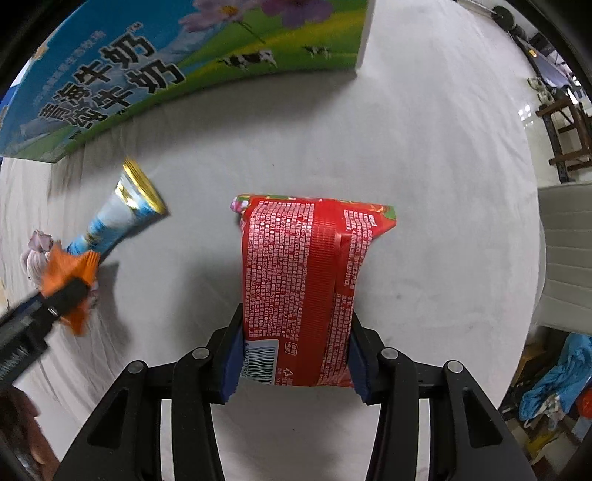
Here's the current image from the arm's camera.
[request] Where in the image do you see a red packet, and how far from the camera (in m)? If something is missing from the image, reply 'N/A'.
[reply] 307,281, 0.095 m
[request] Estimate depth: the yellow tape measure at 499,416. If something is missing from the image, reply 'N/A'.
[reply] N/A
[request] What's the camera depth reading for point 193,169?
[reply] 0.142 m.
